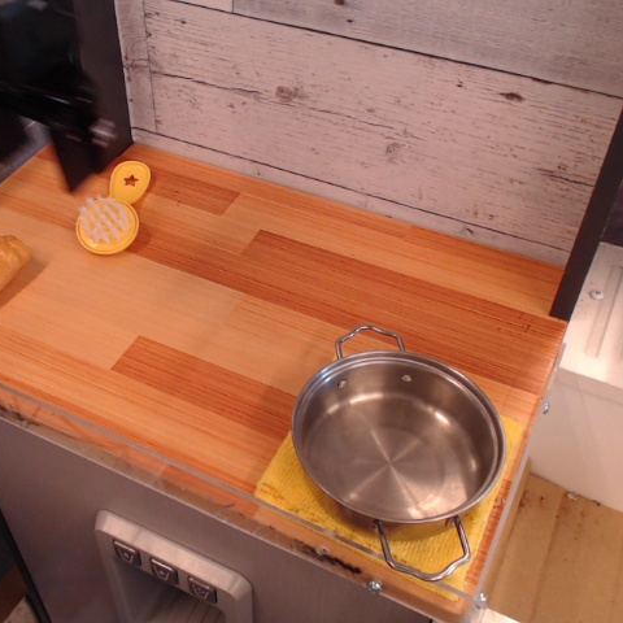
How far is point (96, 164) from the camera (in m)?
0.442
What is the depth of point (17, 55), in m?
0.382
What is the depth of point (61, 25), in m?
0.401
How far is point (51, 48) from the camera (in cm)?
40.1
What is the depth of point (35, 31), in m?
0.387
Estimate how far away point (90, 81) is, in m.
0.390
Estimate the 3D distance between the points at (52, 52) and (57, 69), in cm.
1.2
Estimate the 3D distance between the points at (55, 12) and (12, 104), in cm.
5.5
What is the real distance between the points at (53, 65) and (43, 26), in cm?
1.9
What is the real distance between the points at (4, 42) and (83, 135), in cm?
5.8
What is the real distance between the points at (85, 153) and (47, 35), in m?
0.064
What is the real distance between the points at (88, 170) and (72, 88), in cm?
6.0
